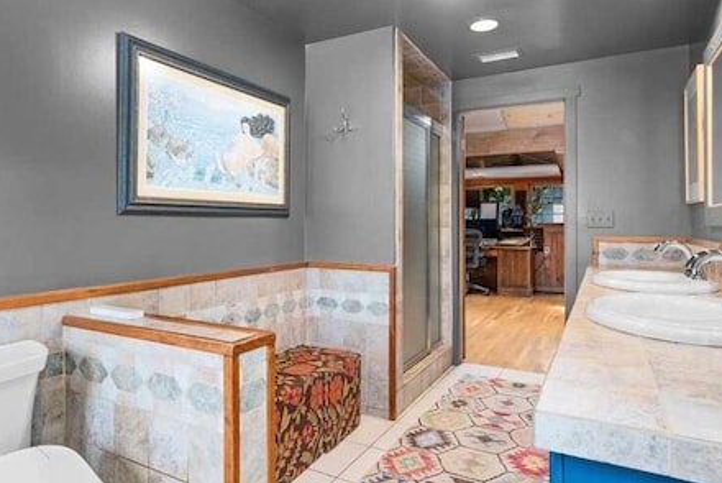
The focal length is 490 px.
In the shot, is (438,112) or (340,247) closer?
(340,247)

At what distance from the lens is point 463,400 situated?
3304 mm

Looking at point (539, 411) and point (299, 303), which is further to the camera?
point (299, 303)

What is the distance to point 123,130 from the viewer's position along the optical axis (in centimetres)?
185

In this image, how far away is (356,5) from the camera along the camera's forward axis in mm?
2526

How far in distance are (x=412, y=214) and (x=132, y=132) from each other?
2.01 m

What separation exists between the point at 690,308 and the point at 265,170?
6.47 feet

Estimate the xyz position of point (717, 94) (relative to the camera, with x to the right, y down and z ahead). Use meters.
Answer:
(1.54, -0.64, 2.20)

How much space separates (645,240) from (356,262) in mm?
1952

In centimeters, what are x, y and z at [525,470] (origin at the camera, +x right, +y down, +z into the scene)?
(76, 107, 241)

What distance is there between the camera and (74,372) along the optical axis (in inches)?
64.0

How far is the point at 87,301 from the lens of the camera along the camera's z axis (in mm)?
1724

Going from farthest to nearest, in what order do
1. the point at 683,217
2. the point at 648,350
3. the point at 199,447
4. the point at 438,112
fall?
the point at 438,112 > the point at 683,217 > the point at 199,447 > the point at 648,350

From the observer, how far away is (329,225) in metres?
3.06

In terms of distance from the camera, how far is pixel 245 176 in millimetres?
2511

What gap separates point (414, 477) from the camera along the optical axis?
2309 mm

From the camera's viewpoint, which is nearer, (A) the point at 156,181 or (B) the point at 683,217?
(A) the point at 156,181

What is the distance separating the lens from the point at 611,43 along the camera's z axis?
3.20 m

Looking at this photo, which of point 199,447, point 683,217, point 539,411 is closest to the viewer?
point 539,411

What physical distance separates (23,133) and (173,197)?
2.12ft

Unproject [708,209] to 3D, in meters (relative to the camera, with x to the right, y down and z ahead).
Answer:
(1.68, -0.16, 2.51)

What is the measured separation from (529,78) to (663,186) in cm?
119

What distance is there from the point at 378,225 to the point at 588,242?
1649 mm
